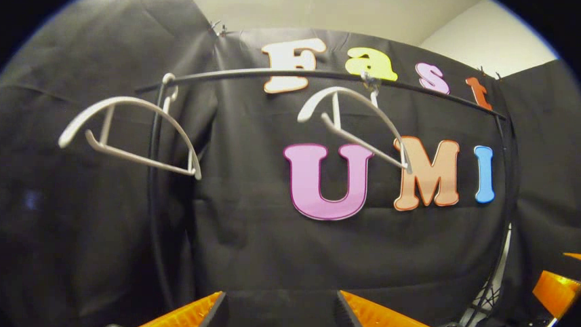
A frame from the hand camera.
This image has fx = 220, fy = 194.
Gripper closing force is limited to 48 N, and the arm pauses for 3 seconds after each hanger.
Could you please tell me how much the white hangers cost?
I'm sorry, but the price of the hangers can't be told from this photo.
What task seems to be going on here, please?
It looks like a gripper is working with hangers on a rack, perhaps to hang or remove clothes.
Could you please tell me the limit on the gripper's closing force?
The gripper's closing force is limited to 48 N.
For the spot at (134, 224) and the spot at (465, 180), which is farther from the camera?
spot at (465, 180)
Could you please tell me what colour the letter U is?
The letter U is pinkish purple.
